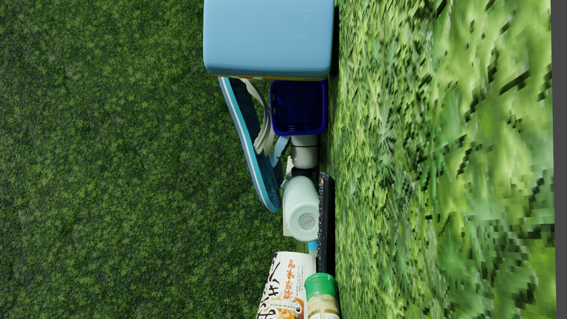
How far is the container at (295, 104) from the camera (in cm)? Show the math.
Edges: (270, 107), (327, 107)
Physical span across the view ≈ 9.1 cm
Apparent span = 327 - 270 = 57 px
Focal length ≈ 410 px
Depth = focal length · physical span / apparent span = 410 · 9.1 / 57 = 65.5 cm
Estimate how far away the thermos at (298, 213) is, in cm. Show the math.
Edges: (300, 175), (300, 241)
Physical span across the view ≈ 11.4 cm
Apparent span = 241 - 175 = 66 px
Depth = focal length · physical span / apparent span = 410 · 11.4 / 66 = 70.8 cm
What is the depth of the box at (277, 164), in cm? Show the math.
Edges: (285, 136), (277, 186)
Physical span across the view ≈ 10.4 cm
Apparent span = √((285 - 277)² + (186 - 136)²) = 51 px
Depth = focal length · physical span / apparent span = 410 · 10.4 / 51 = 83.6 cm
